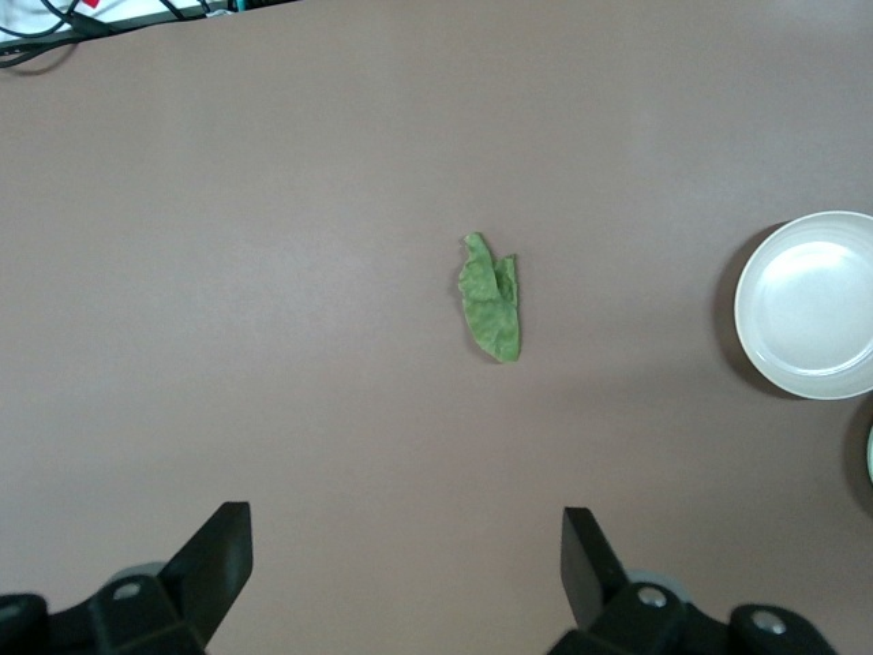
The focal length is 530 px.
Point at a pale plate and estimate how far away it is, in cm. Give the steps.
Pixel: (805, 289)
Opposite edges: (803, 219), (803, 396)
Span in pixels = 396 - 219 = 177 px
Actual span ≈ 18.8 cm
Depth = focal length · actual span / span in pixels = 530 · 18.8 / 177 = 56.3 cm
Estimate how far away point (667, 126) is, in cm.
57.2
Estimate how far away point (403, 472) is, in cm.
61.5
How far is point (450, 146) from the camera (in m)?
0.59
